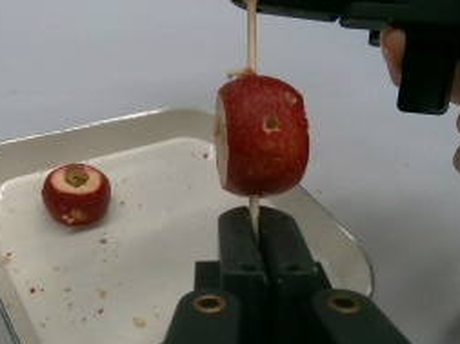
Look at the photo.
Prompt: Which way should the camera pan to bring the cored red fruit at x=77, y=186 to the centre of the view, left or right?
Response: Left.

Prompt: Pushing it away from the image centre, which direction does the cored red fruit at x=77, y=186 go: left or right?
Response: Left.

